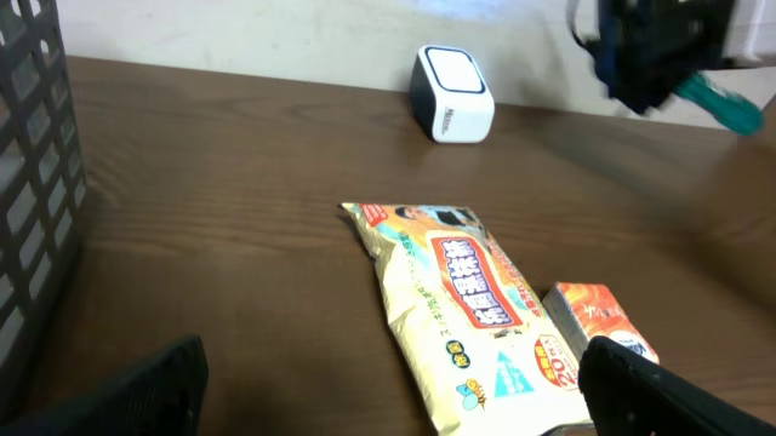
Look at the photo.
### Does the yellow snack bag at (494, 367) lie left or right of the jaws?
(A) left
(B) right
(B) right

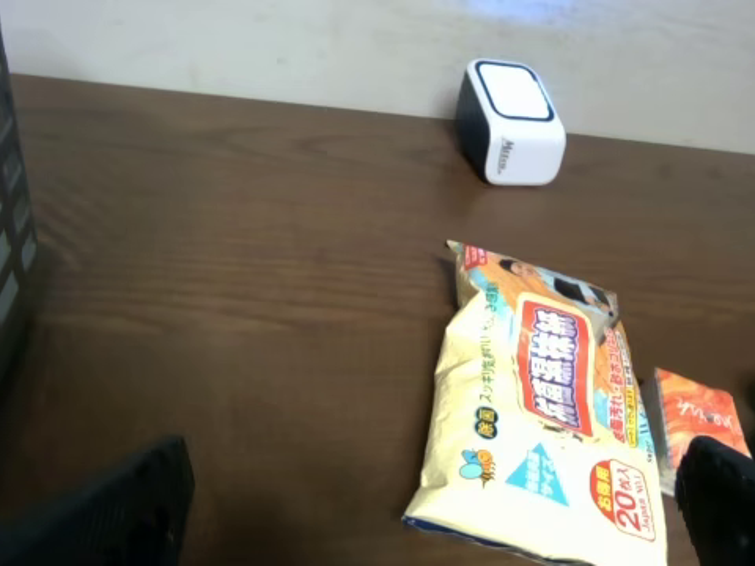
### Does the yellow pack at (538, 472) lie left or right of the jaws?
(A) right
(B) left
(A) right

